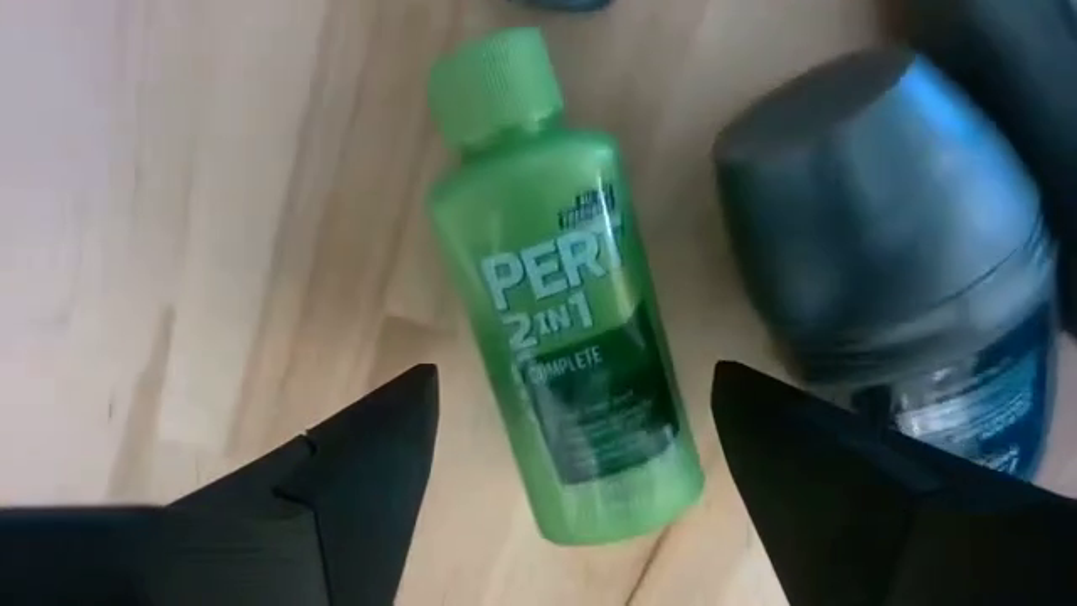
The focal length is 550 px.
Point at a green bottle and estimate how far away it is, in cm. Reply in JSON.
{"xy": [564, 339], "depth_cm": 9.1}
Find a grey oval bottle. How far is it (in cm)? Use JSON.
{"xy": [884, 253], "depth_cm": 8.4}
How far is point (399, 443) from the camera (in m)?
0.082
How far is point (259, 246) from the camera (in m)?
0.114
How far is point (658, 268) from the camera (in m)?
0.119
